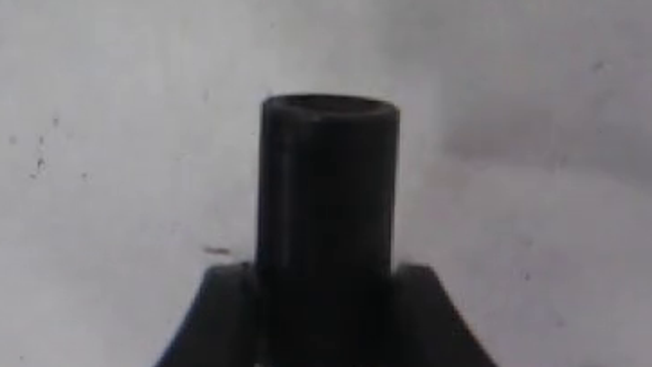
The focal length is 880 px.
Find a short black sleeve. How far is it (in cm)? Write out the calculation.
Pixel: (330, 216)
Endpoints: (259, 235), (392, 241)
Span in the image = √((392 − 259)² + (241 − 235)²) = 133 px
Real span ≈ 1.7 cm
Distance from the camera = focal length × real span / span in the image = 880 × 1.7 / 133 = 11.2 cm
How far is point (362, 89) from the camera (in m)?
0.177
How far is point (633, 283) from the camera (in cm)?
19.0
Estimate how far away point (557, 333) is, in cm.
19.9
